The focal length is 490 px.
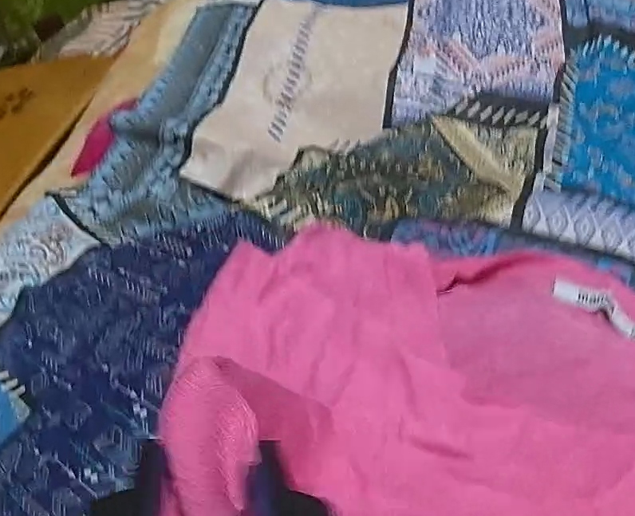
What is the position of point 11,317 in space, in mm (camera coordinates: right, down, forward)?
(-218, 37, 302)

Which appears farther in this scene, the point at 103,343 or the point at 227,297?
the point at 103,343

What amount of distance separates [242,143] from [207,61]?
135mm

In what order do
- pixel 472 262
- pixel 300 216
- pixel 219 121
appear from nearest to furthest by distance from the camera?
pixel 472 262 → pixel 300 216 → pixel 219 121

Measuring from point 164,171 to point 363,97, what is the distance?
19.0 cm

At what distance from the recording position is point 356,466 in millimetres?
176

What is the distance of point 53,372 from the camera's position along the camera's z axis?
0.28 metres

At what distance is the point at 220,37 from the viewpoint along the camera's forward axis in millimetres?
500

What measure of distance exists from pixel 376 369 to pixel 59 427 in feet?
0.55

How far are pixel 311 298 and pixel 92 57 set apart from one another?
2.044ft

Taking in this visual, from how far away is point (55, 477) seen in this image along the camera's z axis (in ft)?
0.65

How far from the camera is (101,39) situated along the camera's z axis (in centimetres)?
74.8

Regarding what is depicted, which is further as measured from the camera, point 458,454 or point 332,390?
point 332,390

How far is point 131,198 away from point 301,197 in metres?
0.17

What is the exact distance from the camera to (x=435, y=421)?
18.2 centimetres

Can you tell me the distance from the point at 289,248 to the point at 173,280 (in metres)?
0.09

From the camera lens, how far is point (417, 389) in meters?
0.19

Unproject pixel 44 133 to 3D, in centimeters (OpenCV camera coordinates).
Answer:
(-33.2, -17.1, 53.9)

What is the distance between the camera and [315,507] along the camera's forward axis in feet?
0.30

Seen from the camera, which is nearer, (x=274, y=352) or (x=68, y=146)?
(x=274, y=352)

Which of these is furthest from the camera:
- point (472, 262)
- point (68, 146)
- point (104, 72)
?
point (104, 72)

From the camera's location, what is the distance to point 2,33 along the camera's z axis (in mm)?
1095

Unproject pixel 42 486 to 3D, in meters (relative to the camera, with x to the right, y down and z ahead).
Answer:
(-0.132, 0.111, 0.194)
